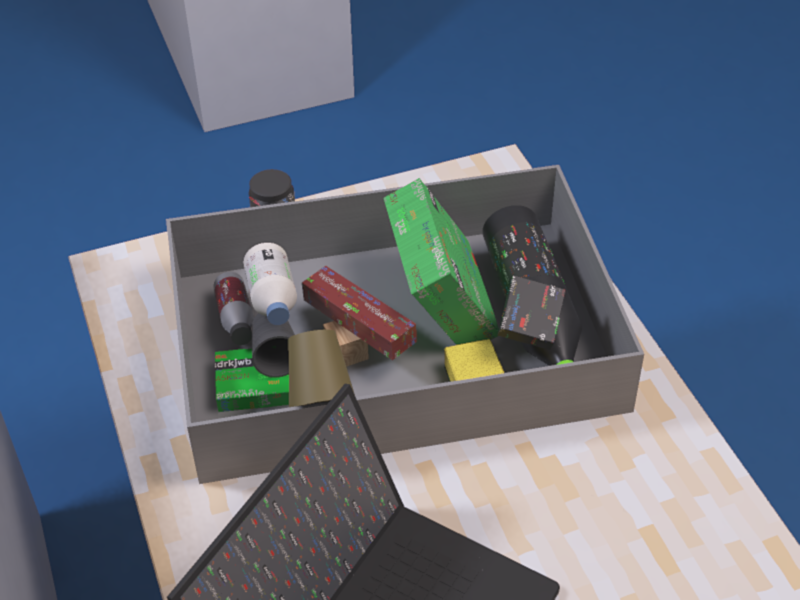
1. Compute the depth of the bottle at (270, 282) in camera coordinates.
6 ft
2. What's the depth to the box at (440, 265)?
6 ft
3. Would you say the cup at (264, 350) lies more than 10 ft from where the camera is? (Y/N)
N
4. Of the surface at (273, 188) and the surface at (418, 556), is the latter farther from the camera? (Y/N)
N
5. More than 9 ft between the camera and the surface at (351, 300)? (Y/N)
N
